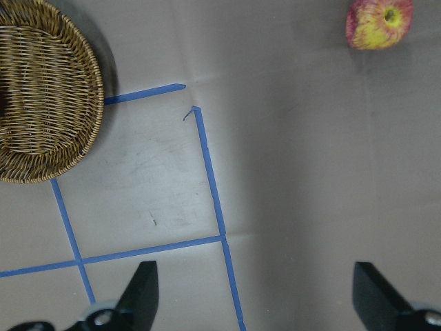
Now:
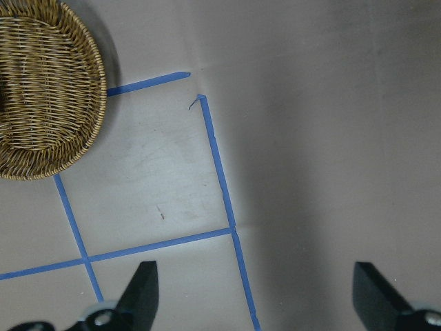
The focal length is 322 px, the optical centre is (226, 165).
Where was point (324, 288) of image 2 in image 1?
[310, 297]
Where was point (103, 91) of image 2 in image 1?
[101, 101]
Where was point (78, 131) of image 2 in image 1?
[76, 137]
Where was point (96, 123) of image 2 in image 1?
[93, 131]
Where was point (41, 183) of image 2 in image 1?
[38, 186]
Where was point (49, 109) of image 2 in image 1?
[48, 115]
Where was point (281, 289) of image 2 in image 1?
[268, 297]
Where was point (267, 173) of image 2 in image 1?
[258, 184]
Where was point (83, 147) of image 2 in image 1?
[80, 154]
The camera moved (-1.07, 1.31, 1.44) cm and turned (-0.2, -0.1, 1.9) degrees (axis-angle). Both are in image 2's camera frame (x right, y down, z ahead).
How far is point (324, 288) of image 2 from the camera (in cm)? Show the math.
In image 1: (310, 297)
Lens distortion: small
Corrected for the turn = (310, 297) rotated by (0.2, 0.1, -1.9) degrees = (315, 293)
Disparity in x = 315 - 324 = -9 px, too small to triangulate
Depth ≈ 50.5 cm
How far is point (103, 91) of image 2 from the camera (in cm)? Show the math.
In image 1: (101, 101)
Lens distortion: small
Corrected for the turn = (101, 101) rotated by (0.2, 0.1, -1.9) degrees = (99, 104)
Disparity in y = 104 - 91 = 13 px
Pixels from centre = 104 - 165 = -61 px
Depth = (focal length * move down - pixels from centre * move ahead) / disparity = (322 * 1.31 - (-61) * 1.44) / 13 = (421.82 - (-87.84)) / 13 = 509.66 / 13 = 39.2 cm
